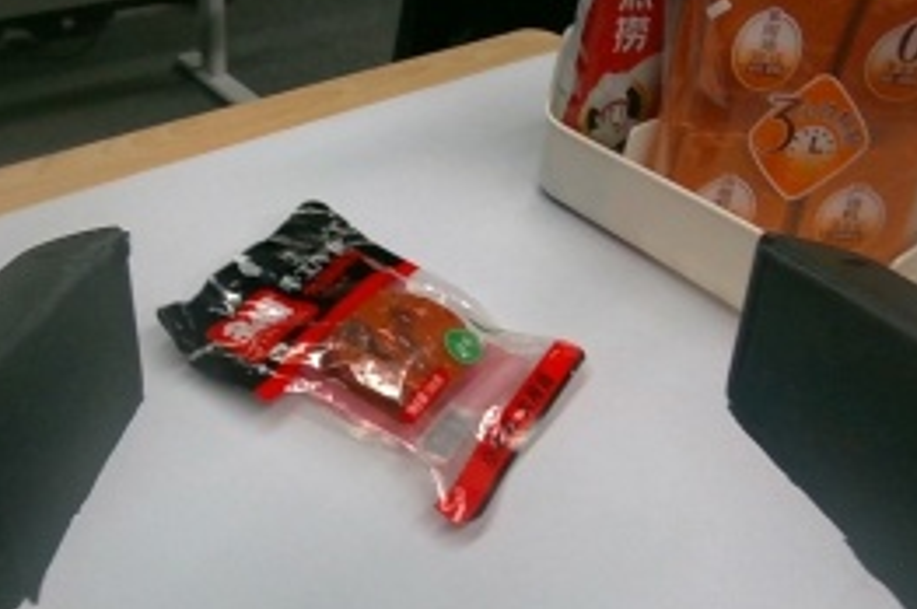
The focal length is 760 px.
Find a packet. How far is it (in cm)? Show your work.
Pixel: (320, 320)
Edge pixels: (232, 263), (531, 444)
Apparent size = √((531 - 232)² + (444 - 263)²) = 350 px
Actual size ≈ 15.6 cm
Depth = focal length · actual size / apparent size = 760 · 15.6 / 350 = 33.9 cm
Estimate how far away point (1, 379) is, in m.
0.069
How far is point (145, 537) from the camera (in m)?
0.256
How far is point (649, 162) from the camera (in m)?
0.400
